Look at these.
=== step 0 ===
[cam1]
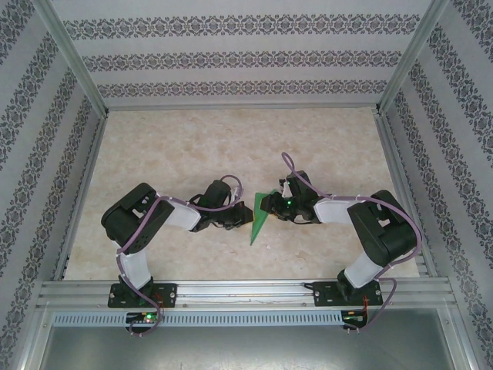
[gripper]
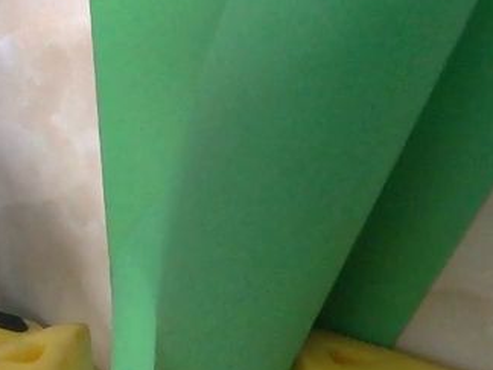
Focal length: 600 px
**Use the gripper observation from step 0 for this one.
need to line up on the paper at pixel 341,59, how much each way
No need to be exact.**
right by 1 centimetre / up by 5 centimetres

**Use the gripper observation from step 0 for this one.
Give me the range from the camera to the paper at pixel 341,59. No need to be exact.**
around 6 centimetres

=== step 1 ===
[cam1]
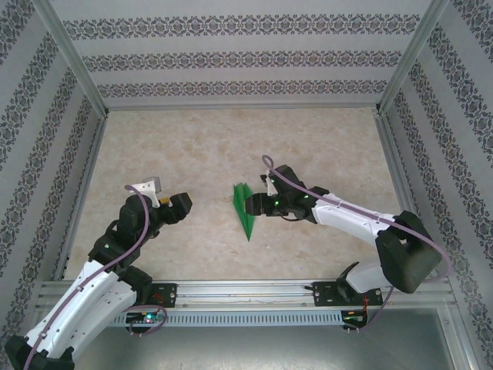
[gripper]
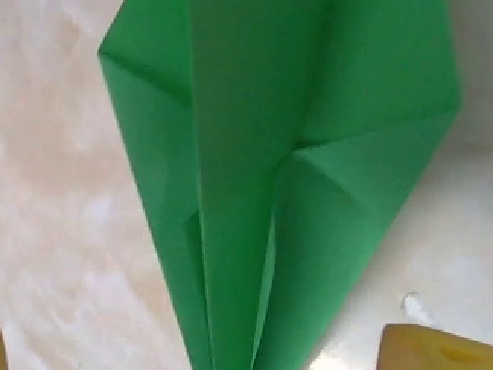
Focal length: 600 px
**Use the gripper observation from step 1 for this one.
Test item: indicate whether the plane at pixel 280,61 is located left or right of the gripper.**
right

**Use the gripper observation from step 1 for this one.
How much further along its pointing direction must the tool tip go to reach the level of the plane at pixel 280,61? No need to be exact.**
around 7 centimetres

